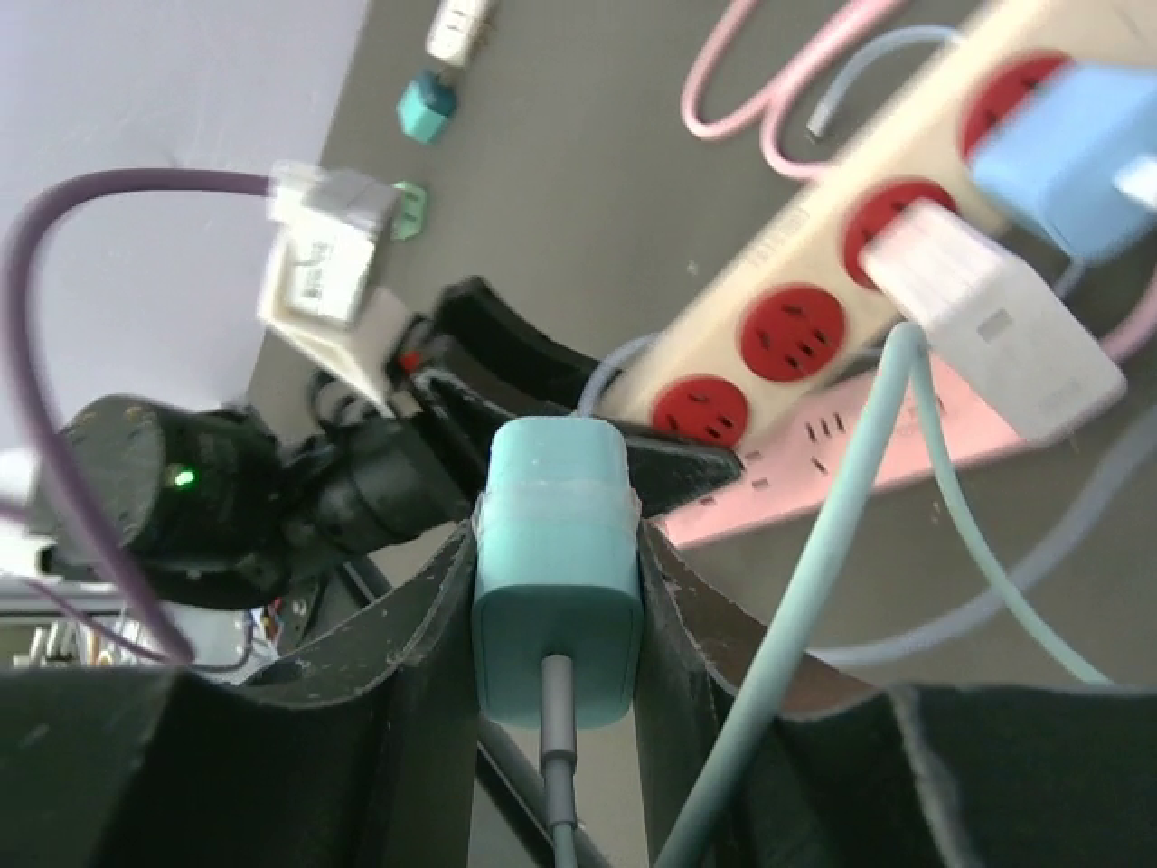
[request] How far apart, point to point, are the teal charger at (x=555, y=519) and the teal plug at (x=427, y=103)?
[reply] About 22.3 inches
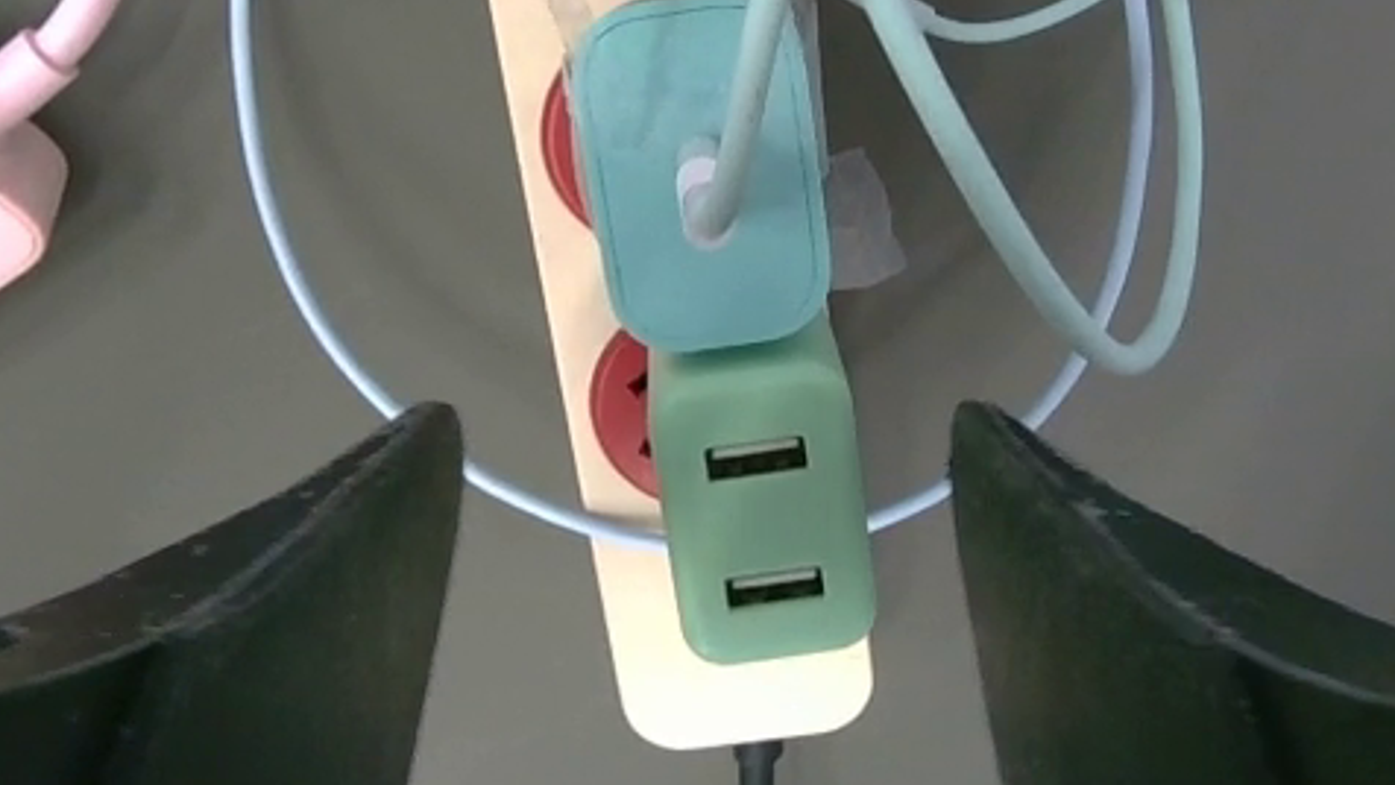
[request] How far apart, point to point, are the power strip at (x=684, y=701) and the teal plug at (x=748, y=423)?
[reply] About 3.4 inches
